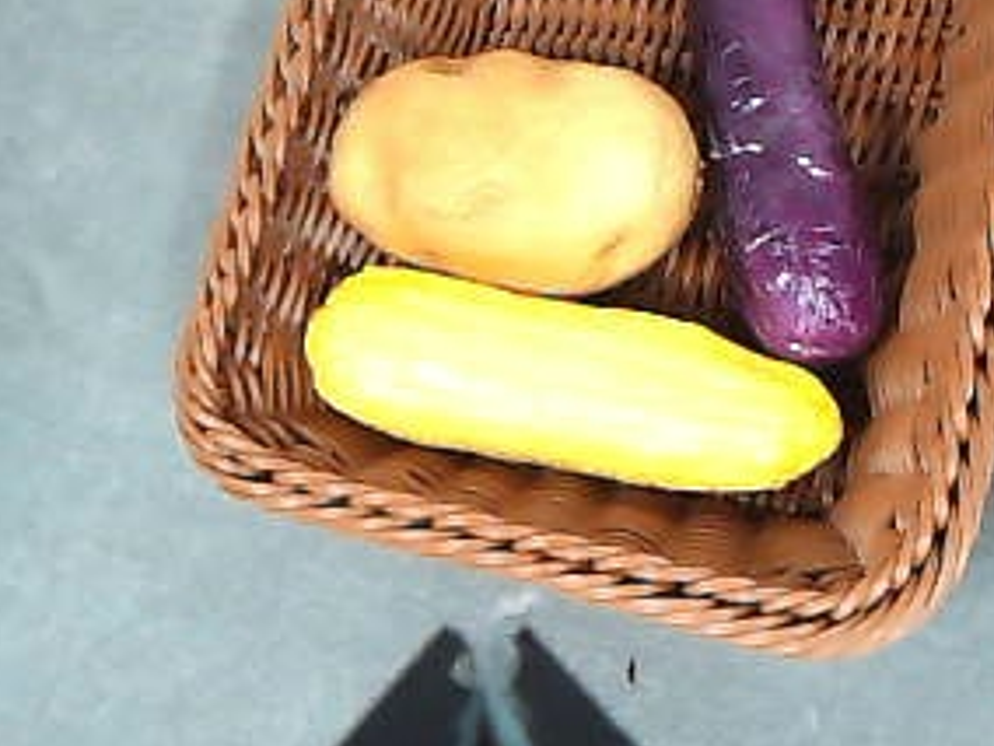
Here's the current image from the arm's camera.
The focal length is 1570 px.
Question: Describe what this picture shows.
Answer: A brown woven basket holding a potato, a long yellow vegetable and a purple eggplant sits on a grey surface, with dark gripper tips at the bottom edge.

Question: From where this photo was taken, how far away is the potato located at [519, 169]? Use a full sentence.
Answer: The distance from the camera to the potato located at [519, 169] comes out to 0.367 metres.

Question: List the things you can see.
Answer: A woven basket, a potato, a long yellow vegetable, a purple eggplant and two dark gripper tips.

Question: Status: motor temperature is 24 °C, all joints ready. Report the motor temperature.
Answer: 24 °C

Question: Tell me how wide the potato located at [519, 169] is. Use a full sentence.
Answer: The breadth of the potato located at [519, 169] is about 0.055 metres.

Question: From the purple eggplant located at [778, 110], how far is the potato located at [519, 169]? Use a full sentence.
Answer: The distance separating the purple eggplant located at [778, 110] and the potato located at [519, 169] is roughly 0.063 metres.

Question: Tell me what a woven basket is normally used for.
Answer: It is used for holding, carrying or storing things such as food.

